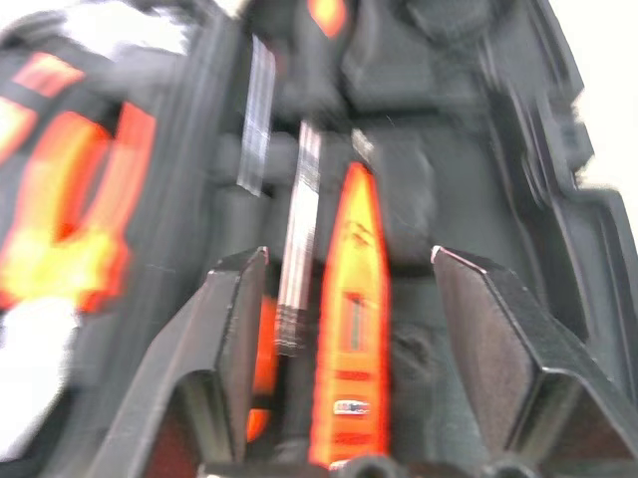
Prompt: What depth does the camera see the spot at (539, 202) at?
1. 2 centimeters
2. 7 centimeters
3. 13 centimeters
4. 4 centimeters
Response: 3. 13 centimeters

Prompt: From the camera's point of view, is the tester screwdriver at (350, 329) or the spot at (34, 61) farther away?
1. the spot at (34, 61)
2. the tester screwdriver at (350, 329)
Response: 1. the spot at (34, 61)

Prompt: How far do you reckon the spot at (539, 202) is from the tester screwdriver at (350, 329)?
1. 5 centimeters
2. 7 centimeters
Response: 2. 7 centimeters

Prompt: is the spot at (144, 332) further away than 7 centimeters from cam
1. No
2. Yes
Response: 2. Yes

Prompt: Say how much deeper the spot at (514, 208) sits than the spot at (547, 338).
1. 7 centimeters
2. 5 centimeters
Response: 1. 7 centimeters

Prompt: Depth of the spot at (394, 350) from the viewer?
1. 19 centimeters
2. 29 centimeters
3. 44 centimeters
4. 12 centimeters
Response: 4. 12 centimeters

